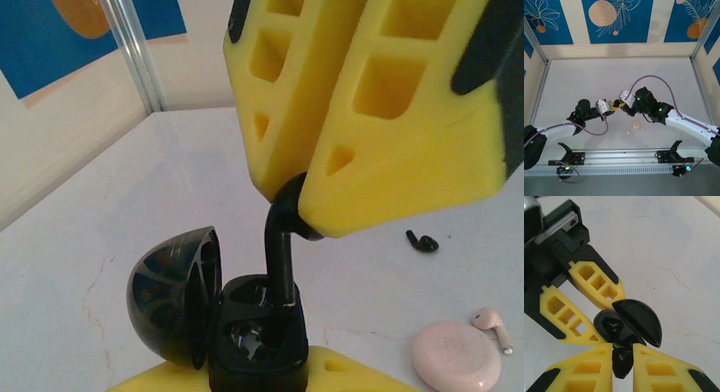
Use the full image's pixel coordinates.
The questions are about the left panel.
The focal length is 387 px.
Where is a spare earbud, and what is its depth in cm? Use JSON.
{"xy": [421, 241], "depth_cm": 32.7}
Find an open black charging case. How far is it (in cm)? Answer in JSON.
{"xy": [250, 336], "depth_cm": 7.9}
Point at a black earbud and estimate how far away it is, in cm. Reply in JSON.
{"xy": [280, 252], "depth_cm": 8.5}
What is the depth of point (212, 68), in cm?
74.6
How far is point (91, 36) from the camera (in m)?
0.690
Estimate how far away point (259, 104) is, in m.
0.083
